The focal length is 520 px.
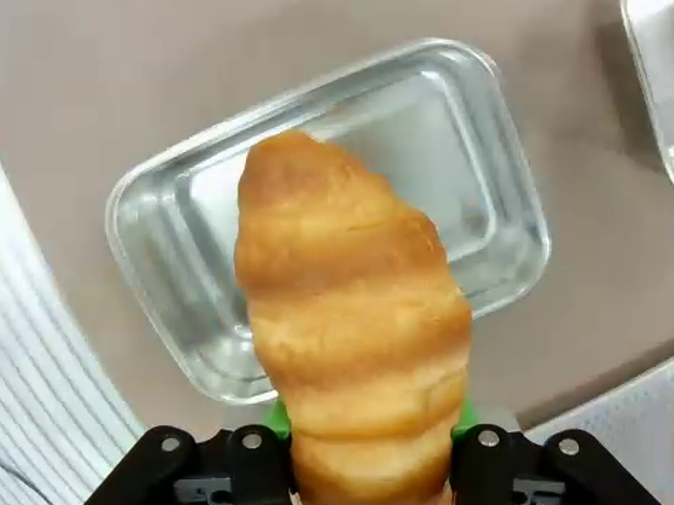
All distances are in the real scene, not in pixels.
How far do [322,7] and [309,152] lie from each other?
172 millimetres

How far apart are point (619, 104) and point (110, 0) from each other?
0.29 meters

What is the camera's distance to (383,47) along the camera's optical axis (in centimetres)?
25.0

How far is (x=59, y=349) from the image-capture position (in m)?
1.11

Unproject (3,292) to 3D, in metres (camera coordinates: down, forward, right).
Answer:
(0.102, 1.059, -0.798)

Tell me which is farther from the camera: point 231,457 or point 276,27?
point 276,27

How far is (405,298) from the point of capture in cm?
10.4

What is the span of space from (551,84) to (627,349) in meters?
0.18

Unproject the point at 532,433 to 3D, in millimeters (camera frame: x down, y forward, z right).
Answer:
(126, 325, 133)

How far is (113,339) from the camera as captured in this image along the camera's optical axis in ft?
1.01

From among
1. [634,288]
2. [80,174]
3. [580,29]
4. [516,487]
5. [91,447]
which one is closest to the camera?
[516,487]

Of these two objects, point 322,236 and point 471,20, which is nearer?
point 322,236

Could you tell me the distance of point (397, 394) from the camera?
10.1cm

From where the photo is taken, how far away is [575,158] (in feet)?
0.88

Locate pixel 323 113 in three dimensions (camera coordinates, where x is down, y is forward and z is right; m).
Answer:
(-0.070, 0.254, -0.007)

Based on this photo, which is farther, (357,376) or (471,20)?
(471,20)

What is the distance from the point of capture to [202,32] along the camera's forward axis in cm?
24.8

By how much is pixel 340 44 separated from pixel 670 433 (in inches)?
14.65

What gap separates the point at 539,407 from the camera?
0.32 m

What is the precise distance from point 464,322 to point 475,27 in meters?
0.19

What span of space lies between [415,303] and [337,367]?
0.02m

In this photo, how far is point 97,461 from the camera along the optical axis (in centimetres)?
121.9

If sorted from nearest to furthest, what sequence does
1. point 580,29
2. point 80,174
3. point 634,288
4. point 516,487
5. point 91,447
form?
point 516,487, point 580,29, point 80,174, point 634,288, point 91,447
